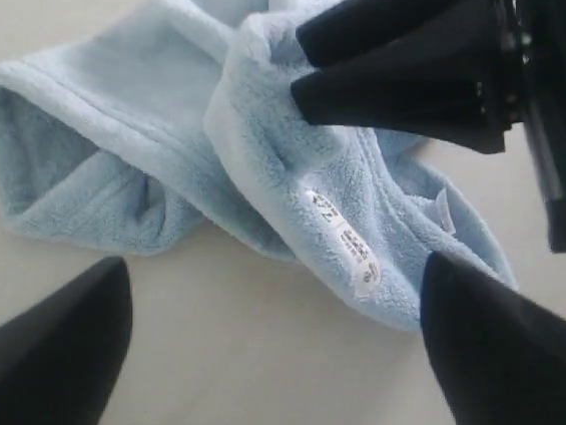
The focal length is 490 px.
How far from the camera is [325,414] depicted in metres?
0.287

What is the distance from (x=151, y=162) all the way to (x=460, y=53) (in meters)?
0.167

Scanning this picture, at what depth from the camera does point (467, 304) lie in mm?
97

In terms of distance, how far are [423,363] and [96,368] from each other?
0.860ft

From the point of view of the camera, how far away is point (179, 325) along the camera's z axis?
27.2cm

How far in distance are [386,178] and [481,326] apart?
206mm

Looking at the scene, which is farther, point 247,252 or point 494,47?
point 247,252

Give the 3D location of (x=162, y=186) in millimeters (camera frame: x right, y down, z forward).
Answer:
(-67, -14, 273)

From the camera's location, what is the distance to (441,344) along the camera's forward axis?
0.363 ft

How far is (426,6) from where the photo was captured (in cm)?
15.4

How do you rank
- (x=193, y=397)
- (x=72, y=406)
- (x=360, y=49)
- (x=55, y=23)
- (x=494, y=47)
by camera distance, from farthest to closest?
(x=55, y=23)
(x=193, y=397)
(x=360, y=49)
(x=494, y=47)
(x=72, y=406)

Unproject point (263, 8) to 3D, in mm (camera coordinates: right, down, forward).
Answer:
(-12, -127, 299)

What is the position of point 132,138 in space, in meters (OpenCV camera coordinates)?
(-0.078, -0.038, 0.255)

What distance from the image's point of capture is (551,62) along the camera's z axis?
12.6 centimetres

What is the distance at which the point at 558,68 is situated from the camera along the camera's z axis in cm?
12.4

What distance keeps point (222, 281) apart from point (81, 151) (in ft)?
0.359

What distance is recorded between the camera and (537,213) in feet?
1.316

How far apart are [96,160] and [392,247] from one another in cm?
16.8

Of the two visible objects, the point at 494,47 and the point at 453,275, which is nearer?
the point at 453,275

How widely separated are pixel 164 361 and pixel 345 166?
13.8 cm

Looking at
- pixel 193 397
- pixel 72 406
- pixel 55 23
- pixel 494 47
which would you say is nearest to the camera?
pixel 72 406

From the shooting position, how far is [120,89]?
27.9 cm

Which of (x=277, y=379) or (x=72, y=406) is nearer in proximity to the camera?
(x=72, y=406)
